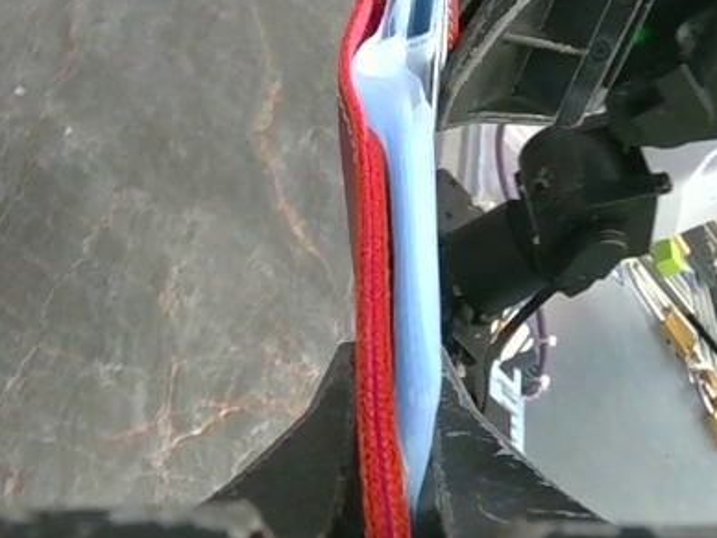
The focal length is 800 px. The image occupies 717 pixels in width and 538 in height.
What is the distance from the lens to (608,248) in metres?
0.44

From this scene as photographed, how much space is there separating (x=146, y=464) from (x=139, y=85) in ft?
0.61

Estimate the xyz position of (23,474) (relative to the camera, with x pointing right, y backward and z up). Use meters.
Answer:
(-0.107, -0.262, -0.066)

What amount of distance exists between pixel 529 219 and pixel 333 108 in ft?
0.50

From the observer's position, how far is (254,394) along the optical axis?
35.5 cm

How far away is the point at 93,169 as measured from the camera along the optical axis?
0.34 m

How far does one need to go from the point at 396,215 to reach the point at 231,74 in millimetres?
380

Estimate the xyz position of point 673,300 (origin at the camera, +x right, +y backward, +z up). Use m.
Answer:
(0.382, -0.945, -0.038)

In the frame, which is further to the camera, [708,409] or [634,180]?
[708,409]

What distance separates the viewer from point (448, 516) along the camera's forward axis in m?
0.07

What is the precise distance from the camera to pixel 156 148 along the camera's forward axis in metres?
0.38

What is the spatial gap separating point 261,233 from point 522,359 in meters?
0.24

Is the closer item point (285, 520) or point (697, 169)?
point (285, 520)

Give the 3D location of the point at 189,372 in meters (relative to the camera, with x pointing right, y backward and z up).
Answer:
(-0.069, -0.334, -0.043)

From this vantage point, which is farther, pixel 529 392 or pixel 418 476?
pixel 529 392

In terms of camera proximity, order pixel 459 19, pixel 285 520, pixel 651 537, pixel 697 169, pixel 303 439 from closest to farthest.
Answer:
pixel 651 537 → pixel 285 520 → pixel 303 439 → pixel 459 19 → pixel 697 169

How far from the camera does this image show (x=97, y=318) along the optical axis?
0.31 metres

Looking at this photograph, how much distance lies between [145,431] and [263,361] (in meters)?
0.08

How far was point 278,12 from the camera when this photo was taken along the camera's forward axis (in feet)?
1.75

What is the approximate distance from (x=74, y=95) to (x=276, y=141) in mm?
129

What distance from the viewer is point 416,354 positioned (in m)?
0.09

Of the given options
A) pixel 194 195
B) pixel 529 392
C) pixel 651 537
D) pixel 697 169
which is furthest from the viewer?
pixel 529 392

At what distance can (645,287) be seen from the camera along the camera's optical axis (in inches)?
34.76
